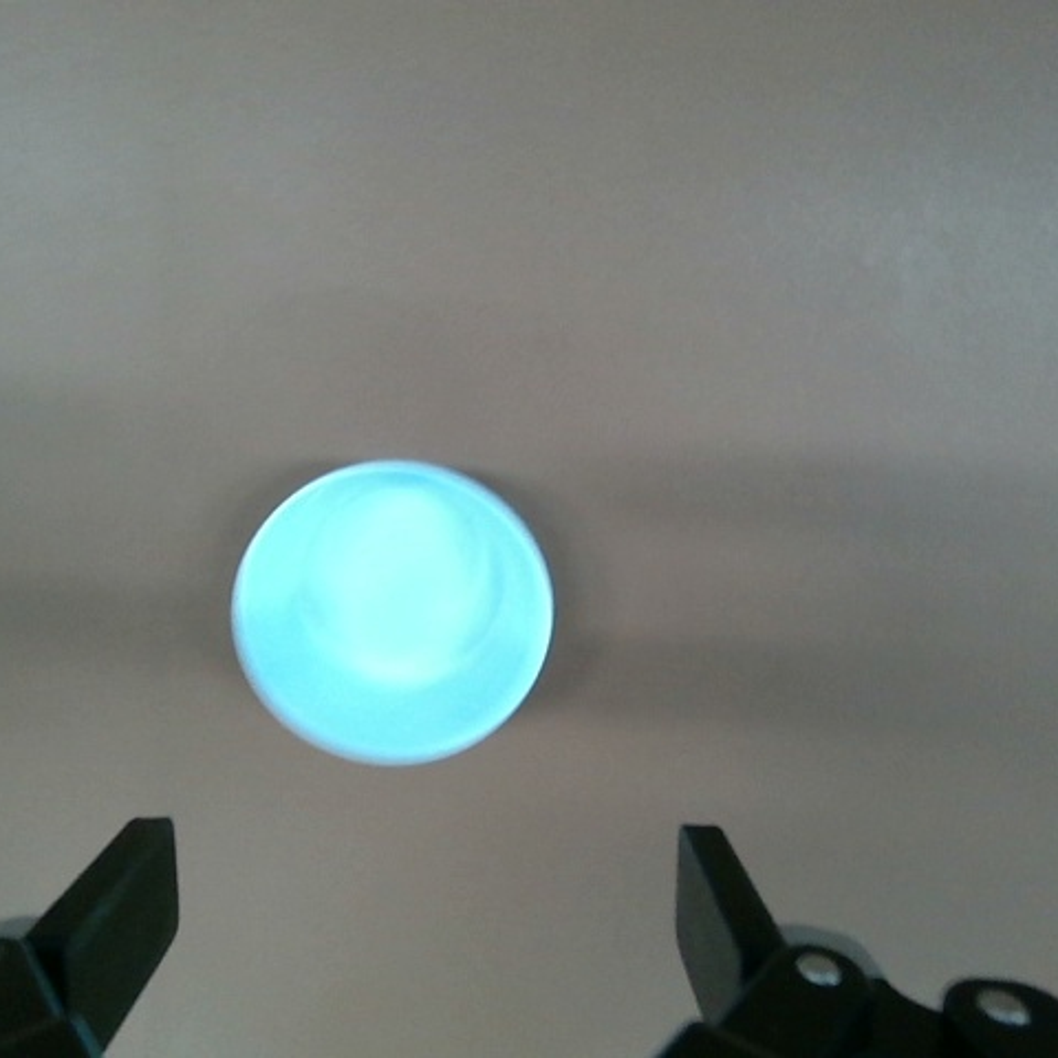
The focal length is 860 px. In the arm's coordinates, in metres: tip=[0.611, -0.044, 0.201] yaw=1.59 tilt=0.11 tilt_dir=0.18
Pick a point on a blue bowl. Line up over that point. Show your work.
Blue bowl: pixel (393, 596)
Where the gripper would land: (451, 565)
Offset right in the picture ~ -0.024 m
Offset up in the picture ~ -0.014 m
Picture right, in the arm's axes = (cos(yaw), sin(yaw)) = (cos(1.59), sin(1.59)) = (-0.019, 1.000)
Picture up, in the arm's axes = (-sin(yaw), cos(yaw)) = (-1.000, -0.019)
Move = offset right * picture right + offset up * picture up = -0.024 * (-0.019, 1.000) + (-0.014) * (-1.000, -0.019) = (0.014, -0.024) m
Goal = tip + move = (0.611, -0.044) + (0.014, -0.024) = (0.625, -0.068) m
Distance to move = sqrt(0.014**2 + (-0.024)**2) = 0.028 m
Already lined up (within 0.02 m)? 0.028 >= 0.02, so no
